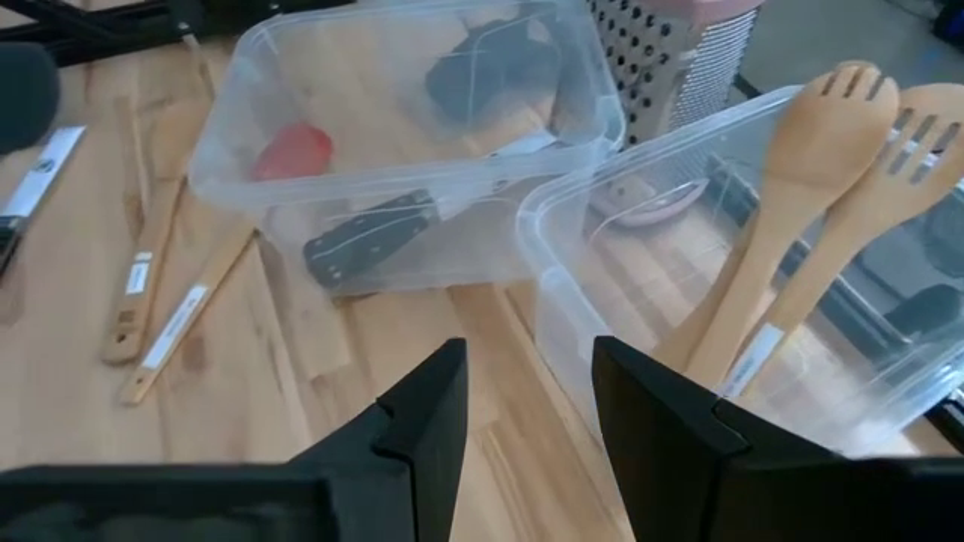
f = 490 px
Query: Which direction word would guide someone correctly about where the pale wooden utensil at (835, 125) is relative to the black handle at (353, 247), right or left?
a) left
b) right
Result: b) right
Query: Which way, leftward or rightward in the camera's view, must the pale wooden utensil at (835, 125) be slid to knock into the black handle at (353, 247)?
a) rightward
b) leftward
Result: b) leftward
Query: Scanning upward from the bottom edge of the image, which of the pale wooden utensil at (835, 125) or the black handle at (353, 247) do you hit first?
a) the pale wooden utensil
b) the black handle
Result: b) the black handle
